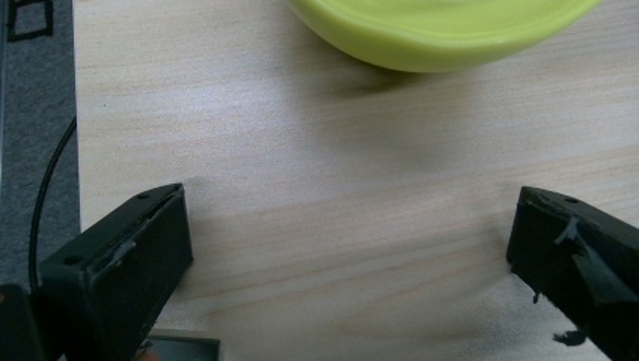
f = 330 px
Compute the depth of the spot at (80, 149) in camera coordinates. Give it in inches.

4.0 inches

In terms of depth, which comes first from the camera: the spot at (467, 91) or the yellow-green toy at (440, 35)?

The yellow-green toy at (440, 35)

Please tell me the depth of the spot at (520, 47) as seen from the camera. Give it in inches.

2.6 inches

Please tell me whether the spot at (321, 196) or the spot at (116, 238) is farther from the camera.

The spot at (321, 196)

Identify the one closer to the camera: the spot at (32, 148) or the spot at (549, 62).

The spot at (549, 62)

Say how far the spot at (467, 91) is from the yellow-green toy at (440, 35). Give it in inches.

2.0 inches

